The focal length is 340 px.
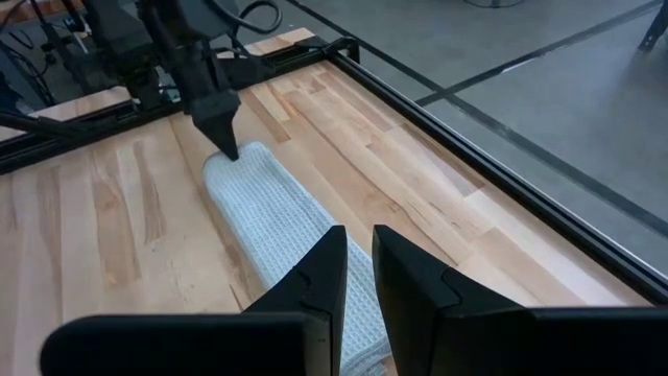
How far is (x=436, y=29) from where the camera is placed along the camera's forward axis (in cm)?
280.7

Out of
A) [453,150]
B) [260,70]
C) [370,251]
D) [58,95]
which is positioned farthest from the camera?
[58,95]

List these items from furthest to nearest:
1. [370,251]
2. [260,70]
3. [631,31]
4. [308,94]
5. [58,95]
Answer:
[631,31]
[58,95]
[308,94]
[260,70]
[370,251]

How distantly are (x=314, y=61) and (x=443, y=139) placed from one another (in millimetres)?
355

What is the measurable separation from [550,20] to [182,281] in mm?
3428

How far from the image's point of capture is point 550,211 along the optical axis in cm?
40.8

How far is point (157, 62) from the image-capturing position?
1.912ft

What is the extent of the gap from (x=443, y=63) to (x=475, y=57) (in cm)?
24.4

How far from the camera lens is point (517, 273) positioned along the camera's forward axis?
373 mm

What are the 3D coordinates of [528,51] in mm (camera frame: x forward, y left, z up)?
(2460, -1430, 982)

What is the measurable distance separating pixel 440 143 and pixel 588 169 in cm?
153.8

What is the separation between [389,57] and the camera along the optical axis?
2547mm

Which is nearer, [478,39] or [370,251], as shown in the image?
[370,251]

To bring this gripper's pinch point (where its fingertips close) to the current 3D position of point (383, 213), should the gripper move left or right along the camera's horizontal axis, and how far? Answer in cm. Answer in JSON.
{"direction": "right", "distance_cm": 5.6}

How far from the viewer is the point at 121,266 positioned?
41.5cm

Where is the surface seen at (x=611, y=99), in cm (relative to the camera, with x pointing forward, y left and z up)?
(199.5, -164.9, 51.4)

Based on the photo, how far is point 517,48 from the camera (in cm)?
249.9

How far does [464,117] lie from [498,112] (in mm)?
205

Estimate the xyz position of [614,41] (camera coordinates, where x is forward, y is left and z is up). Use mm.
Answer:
(2453, -2049, 1056)

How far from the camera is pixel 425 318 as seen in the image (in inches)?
2.54

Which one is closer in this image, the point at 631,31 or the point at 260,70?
the point at 260,70

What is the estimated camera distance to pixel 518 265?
0.38m

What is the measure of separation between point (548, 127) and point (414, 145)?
67.93 inches

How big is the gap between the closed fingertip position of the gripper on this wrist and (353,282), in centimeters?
28.1

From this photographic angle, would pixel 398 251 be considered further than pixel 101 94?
No

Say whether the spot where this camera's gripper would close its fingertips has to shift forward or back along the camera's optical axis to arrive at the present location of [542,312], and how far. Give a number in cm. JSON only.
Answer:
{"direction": "back", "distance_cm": 7.3}

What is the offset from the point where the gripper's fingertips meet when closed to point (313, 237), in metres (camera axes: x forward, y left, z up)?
(0.309, 0.033, -0.043)
